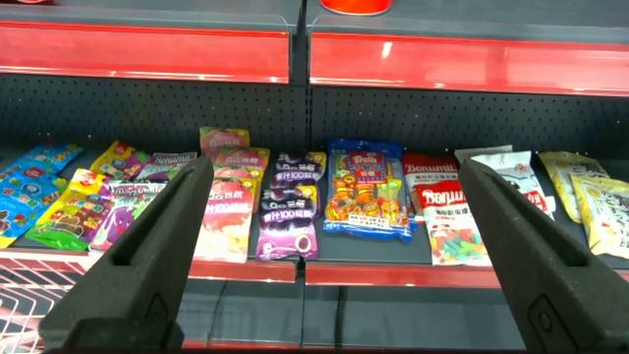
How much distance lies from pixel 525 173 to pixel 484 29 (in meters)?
0.491

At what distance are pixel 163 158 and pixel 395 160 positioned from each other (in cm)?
49.8

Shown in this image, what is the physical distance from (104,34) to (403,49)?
0.250 meters

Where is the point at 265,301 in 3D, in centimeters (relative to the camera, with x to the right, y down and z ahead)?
(-11.8, 30.3, 81.9)

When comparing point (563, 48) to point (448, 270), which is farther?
point (448, 270)

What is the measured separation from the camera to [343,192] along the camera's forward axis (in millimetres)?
615

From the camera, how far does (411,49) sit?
26.6cm

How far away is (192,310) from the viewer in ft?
2.634

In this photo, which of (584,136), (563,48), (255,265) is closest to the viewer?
(563,48)

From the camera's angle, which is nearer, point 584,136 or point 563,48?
point 563,48

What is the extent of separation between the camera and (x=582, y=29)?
10.41 inches

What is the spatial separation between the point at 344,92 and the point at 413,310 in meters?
0.585

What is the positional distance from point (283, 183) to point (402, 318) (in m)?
0.492

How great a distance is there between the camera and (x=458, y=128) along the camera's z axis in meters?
0.704

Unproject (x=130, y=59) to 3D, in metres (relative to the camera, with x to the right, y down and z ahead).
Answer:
(-0.157, -0.105, 0.278)

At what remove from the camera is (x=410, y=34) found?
26.1 cm

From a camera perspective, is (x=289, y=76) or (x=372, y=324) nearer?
(x=289, y=76)

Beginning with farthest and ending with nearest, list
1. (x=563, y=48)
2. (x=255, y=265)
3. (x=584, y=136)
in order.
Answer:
(x=584, y=136) → (x=255, y=265) → (x=563, y=48)

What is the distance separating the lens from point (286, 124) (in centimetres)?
69.0

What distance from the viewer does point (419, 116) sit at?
684 mm

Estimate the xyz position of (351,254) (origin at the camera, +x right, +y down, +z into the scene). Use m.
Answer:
(0.068, 0.126, 0.563)

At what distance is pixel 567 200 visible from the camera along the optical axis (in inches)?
25.40

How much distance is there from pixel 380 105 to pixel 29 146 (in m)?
0.807
